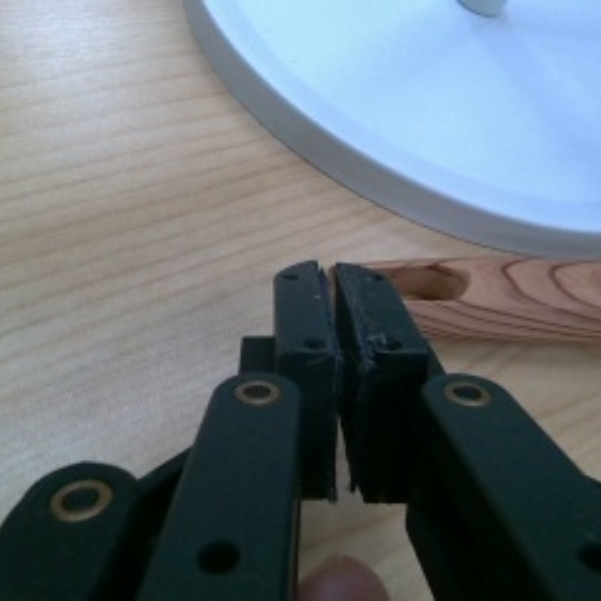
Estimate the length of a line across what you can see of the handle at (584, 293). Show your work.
Physical span ≈ 1.8 cm
Opposite edges: (583, 342), (585, 264)
Apparent span = √((585 - 583)² + (342 - 264)²) = 78 px
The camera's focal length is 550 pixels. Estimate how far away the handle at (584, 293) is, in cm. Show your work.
Depth = focal length · physical span / apparent span = 550 · 1.8 / 78 = 12.7 cm
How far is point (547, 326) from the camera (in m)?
0.122
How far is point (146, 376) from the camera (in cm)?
10.9
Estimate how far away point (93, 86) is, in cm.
14.5
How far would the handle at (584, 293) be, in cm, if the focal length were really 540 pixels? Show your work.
Depth = focal length · physical span / apparent span = 540 · 1.8 / 78 = 12.5 cm
